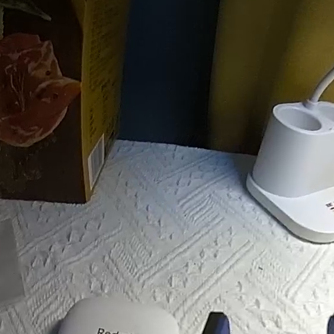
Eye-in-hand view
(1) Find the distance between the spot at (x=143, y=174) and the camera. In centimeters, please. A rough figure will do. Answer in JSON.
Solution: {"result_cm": 31}
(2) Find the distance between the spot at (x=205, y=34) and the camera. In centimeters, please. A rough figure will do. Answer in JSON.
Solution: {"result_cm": 35}
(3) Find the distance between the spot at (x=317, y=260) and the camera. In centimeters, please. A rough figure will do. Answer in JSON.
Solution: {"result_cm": 23}
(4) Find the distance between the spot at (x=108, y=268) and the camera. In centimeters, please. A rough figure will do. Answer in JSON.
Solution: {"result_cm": 22}
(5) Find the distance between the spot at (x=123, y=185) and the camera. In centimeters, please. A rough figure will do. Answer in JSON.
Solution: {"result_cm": 30}
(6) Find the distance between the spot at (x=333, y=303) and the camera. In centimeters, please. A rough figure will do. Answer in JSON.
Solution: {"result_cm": 20}
